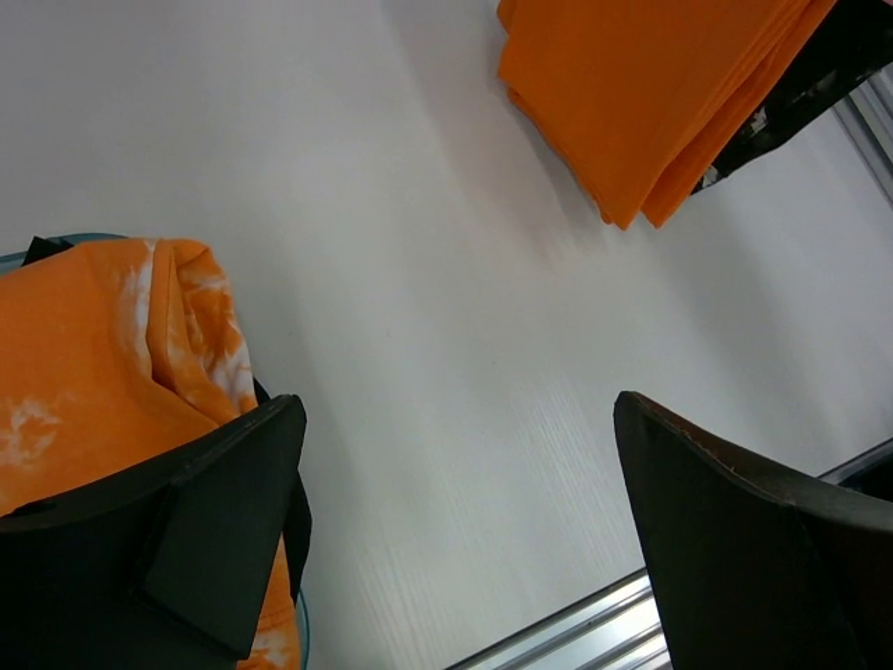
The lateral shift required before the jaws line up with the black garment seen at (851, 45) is 28.4 cm to the right.
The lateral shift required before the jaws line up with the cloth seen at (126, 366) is 19.2 cm to the left.
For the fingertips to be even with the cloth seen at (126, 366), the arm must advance 10.5 cm.
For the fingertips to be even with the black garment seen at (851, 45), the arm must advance 33.4 cm.
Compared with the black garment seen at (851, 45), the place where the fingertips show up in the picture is lower.
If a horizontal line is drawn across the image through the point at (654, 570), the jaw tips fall above it.
